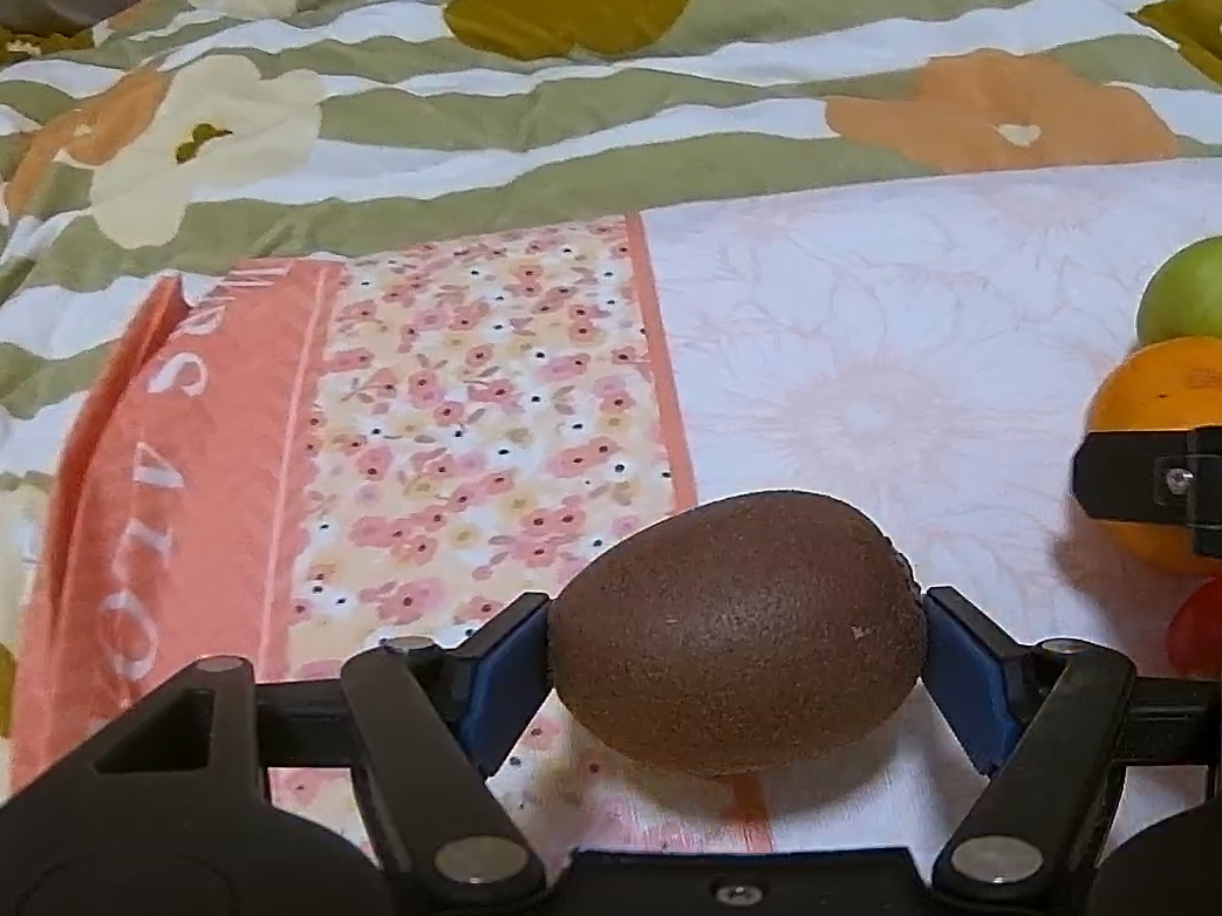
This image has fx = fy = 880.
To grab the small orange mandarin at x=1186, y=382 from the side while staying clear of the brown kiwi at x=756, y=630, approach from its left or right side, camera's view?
right
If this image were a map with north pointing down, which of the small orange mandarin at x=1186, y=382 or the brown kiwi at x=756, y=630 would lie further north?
the brown kiwi
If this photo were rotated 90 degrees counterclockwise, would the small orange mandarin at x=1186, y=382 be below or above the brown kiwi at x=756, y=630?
above
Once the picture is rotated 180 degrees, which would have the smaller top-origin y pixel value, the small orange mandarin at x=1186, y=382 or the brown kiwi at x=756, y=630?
the brown kiwi
